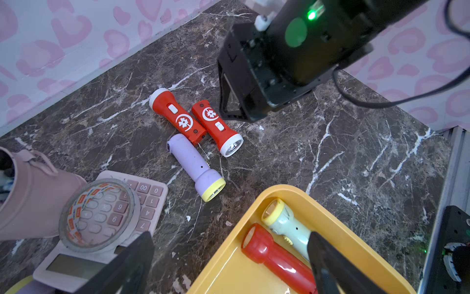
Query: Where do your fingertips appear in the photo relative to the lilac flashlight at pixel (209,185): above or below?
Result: The fingertips appear below the lilac flashlight at pixel (209,185) in the photo.
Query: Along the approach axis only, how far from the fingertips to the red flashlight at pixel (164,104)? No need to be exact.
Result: Close to 24 cm.
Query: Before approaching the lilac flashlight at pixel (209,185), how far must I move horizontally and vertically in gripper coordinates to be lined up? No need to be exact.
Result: You'd move 3 cm left and 8 cm down.
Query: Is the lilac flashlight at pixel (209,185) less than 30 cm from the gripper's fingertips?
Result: Yes.
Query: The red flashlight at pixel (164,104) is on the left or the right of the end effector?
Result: Easy: left.
